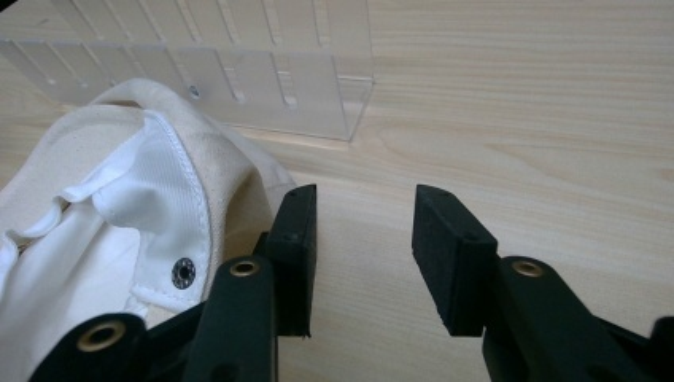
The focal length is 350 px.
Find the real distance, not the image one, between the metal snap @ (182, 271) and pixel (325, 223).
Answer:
0.101 m.
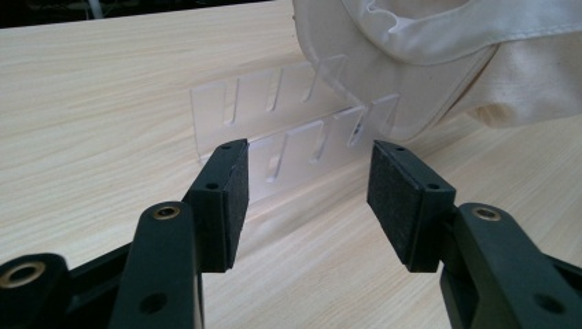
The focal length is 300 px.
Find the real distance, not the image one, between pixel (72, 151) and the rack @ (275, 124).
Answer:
0.166 m.
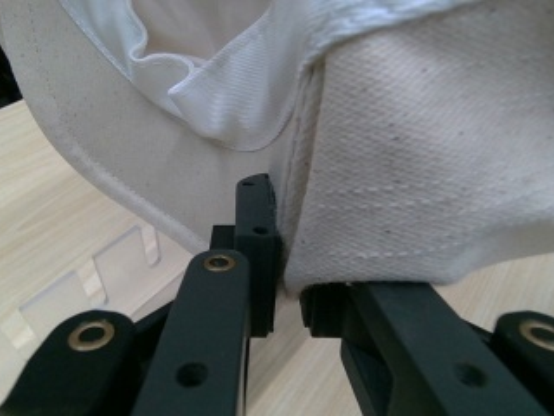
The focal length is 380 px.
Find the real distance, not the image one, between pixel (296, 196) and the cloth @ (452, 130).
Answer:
0.029 m.
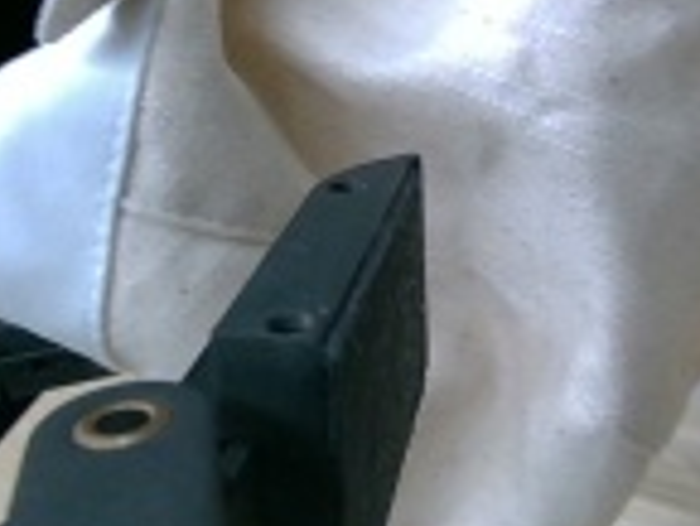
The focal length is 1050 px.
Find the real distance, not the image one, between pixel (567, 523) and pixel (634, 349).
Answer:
0.033 m.
